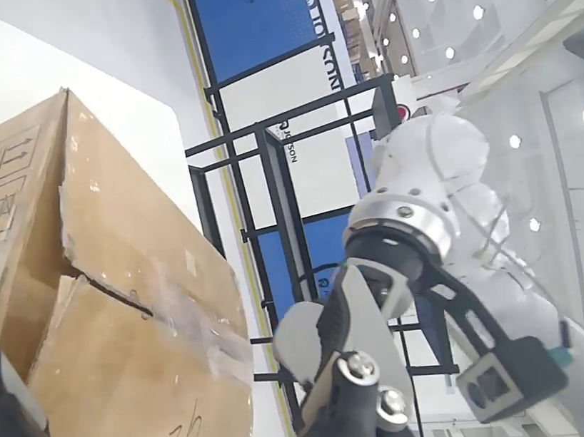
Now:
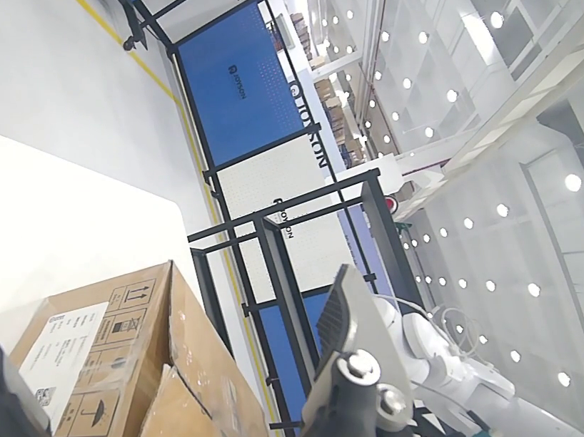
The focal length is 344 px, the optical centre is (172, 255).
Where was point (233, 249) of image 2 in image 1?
[233, 168]
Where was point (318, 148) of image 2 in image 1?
[331, 67]
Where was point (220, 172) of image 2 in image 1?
[223, 90]
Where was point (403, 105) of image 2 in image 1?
[425, 21]
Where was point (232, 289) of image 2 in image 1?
[231, 213]
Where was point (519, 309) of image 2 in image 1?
[517, 243]
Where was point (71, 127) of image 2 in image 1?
[58, 30]
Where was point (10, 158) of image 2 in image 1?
out of view
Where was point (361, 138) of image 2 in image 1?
[377, 57]
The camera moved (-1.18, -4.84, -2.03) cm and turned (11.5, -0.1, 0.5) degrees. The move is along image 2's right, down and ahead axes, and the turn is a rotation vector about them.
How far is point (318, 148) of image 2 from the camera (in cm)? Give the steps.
In image 1: (331, 67)
Lens distortion: too large to triangulate
Estimated depth: about 291.7 cm
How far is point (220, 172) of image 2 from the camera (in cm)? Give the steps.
In image 1: (223, 90)
Lens distortion: small
Without the rotation = (223, 90) rotated by (-11.5, 0.1, -0.5) degrees = (219, 168)
Shift in y = 168 - 172 = -4 px, too small to triangulate
Estimated depth: about 329.6 cm
